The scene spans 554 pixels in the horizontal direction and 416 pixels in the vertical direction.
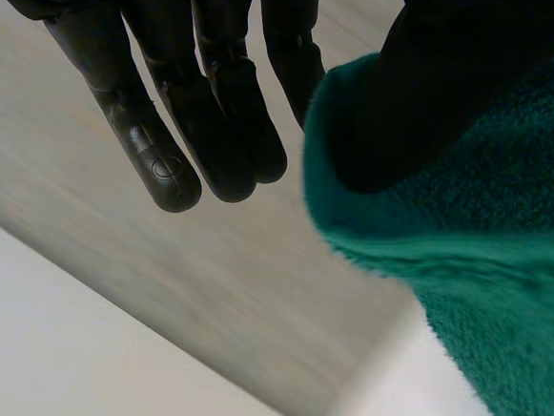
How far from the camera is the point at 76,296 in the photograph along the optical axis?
1.923 feet

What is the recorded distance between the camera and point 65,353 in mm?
573

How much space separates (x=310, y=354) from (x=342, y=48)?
0.487m

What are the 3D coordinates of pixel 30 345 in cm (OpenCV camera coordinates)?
(-37.5, 21.0, 56.5)

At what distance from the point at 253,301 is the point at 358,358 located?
19.7 cm

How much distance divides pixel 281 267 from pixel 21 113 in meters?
0.476

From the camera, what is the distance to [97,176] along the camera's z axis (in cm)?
58.7

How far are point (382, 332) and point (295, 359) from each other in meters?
0.150

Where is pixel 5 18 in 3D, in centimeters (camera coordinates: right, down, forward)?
(-41.7, -29.1, 56.6)

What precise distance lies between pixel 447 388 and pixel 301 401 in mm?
260

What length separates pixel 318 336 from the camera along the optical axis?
0.611 meters

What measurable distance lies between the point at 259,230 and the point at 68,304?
1.057 ft

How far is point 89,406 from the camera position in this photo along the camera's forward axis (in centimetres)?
56.7

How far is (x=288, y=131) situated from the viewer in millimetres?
576

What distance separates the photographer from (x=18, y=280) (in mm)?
572

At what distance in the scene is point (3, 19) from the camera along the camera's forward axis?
566mm

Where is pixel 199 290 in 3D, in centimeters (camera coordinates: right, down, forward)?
(-12.5, 13.3, 60.3)

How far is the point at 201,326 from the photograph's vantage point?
60.9 centimetres
